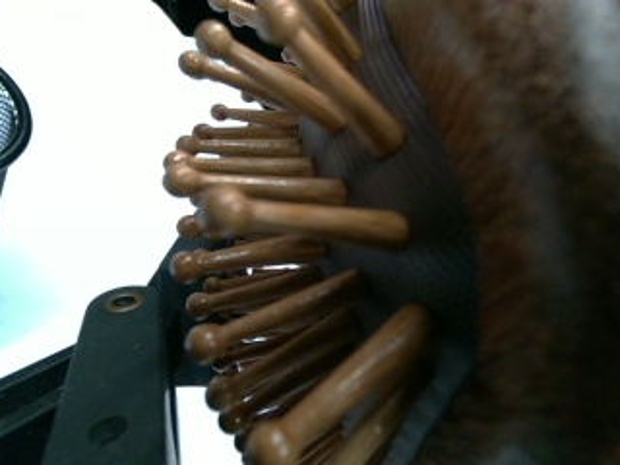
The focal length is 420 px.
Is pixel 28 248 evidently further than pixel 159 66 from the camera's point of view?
No

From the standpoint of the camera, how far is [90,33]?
0.399m

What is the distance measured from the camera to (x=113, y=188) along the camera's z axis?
0.319 m

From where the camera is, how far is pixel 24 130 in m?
0.184

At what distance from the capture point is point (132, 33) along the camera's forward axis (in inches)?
17.43

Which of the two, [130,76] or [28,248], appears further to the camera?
[130,76]

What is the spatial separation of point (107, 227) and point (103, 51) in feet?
0.672

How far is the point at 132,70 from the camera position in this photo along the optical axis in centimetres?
41.1

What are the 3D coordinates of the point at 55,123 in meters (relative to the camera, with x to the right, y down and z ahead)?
(-0.194, -0.083, 0.318)

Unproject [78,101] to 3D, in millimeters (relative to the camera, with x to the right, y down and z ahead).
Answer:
(-191, -108, 344)

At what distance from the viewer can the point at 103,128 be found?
0.345m

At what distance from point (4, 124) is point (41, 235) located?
0.298 ft

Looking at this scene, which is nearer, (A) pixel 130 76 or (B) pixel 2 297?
(B) pixel 2 297

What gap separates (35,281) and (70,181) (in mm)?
84

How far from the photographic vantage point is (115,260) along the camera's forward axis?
0.940 ft

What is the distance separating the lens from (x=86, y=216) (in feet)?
0.957

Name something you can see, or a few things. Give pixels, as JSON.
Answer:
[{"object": "hairbrush", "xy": [522, 241]}]

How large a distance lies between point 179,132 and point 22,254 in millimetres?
193
